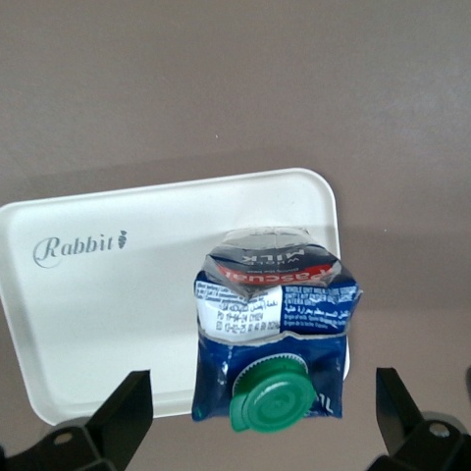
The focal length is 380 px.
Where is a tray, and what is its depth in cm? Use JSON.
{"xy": [95, 269], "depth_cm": 33.6}
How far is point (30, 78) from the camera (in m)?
0.311
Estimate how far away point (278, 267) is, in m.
0.185
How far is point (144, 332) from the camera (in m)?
0.349
